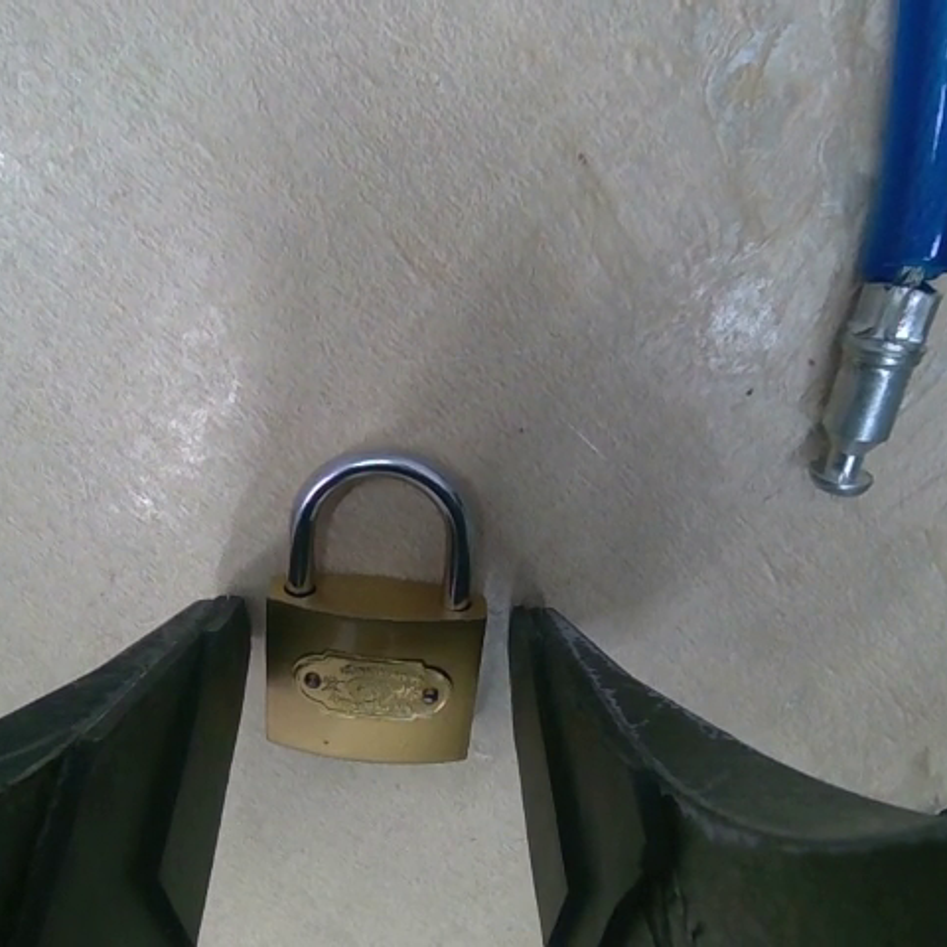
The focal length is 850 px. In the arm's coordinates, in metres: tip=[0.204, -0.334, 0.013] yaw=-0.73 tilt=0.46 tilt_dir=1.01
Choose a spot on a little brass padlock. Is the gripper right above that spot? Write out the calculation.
Little brass padlock: pixel (375, 640)
Where the gripper would land: (375, 619)
Offset right in the picture ≈ 0.001 m
Offset up in the picture ≈ 0.001 m
Picture right, in the arm's axes = (cos(yaw), sin(yaw)) = (cos(-0.73), sin(-0.73)) = (0.745, -0.667)
Picture up, in the arm's axes = (-sin(yaw), cos(yaw)) = (0.667, 0.745)
Move = offset right · picture right + offset up · picture up = 0.001 · (0.745, -0.667) + 0.001 · (0.667, 0.745) = (0.001, 0.000) m
Target = tip + move = (0.204, -0.334) + (0.001, 0.000) = (0.205, -0.334) m
Distance to move = √(0.001² + 0.000²) = 0.001 m
Lined up (within 0.02 m)? 0.001 < 0.02, so yes
